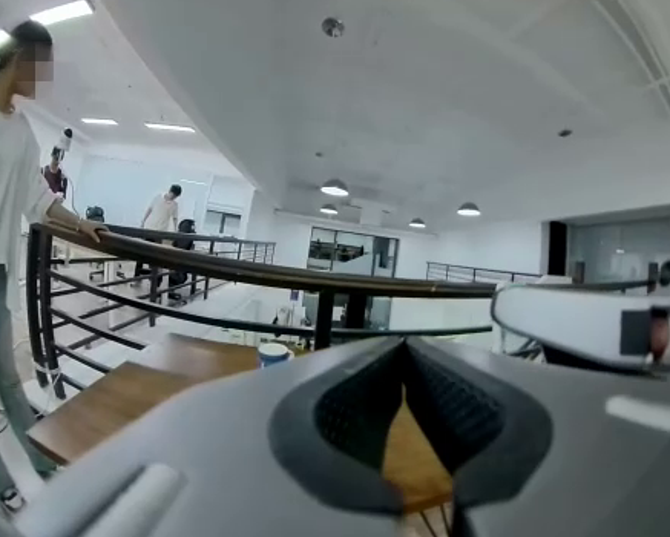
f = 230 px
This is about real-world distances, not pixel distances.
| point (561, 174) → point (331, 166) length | 5.21 m |
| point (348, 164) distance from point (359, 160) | 0.36 m |
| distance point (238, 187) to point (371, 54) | 4.04 m |
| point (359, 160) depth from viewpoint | 4.69 m |
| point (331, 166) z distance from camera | 5.15 m |
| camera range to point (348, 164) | 4.97 m |
